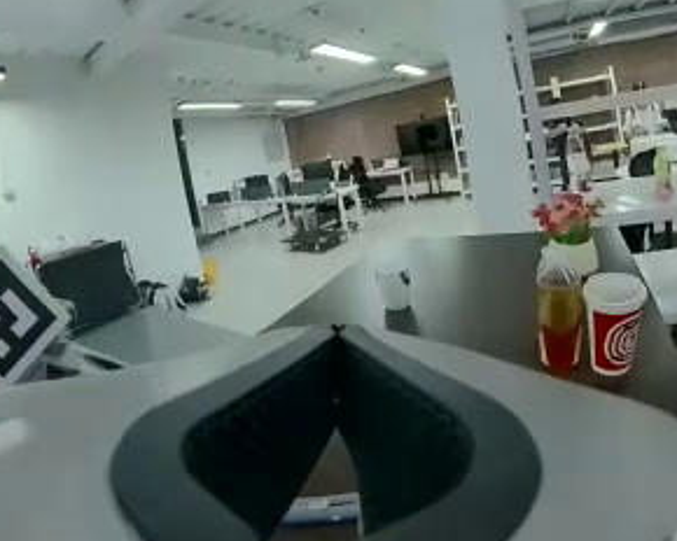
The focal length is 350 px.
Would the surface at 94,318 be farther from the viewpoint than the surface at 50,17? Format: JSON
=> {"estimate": true}
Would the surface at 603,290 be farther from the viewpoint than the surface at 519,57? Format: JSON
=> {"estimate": false}
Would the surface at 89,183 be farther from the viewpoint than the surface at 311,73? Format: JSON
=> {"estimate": false}
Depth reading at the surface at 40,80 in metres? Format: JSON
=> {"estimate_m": 2.38}
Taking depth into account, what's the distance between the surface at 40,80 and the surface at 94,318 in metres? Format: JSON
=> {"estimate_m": 2.24}
